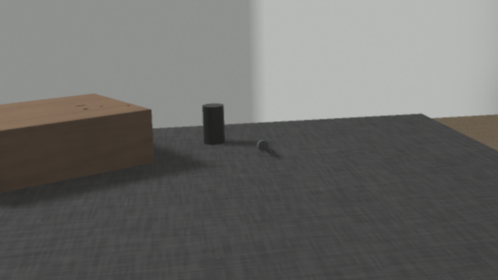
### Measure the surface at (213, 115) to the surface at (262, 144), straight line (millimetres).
72 mm.

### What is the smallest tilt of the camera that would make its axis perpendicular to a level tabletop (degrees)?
77 deg.

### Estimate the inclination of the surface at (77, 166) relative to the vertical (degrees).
0 deg.

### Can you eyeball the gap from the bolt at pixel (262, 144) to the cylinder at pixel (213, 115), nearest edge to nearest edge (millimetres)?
55 mm.

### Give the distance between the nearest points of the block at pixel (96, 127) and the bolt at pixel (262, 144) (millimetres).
113 mm.

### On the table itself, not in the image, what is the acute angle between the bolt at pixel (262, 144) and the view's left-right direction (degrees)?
73 deg.

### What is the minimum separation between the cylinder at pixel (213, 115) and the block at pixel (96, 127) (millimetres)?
83 mm.

